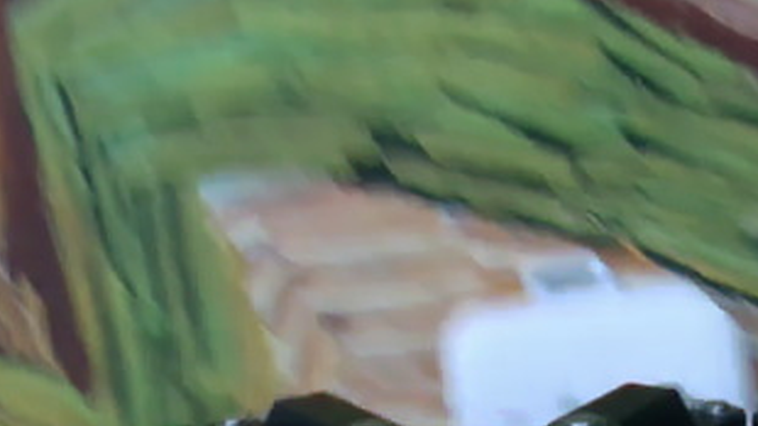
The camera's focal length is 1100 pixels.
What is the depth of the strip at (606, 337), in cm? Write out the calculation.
Actual span ~ 7.1 cm
Edge pixels: (438, 360), (731, 320)
Span in the image = sqrt((731 - 438)**2 + (360 - 320)**2) = 296 px
Distance = focal length * actual span / span in the image = 1100 * 7.1 / 296 = 26.4 cm
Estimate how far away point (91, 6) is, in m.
0.286
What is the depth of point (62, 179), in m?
0.286
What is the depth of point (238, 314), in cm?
28.9
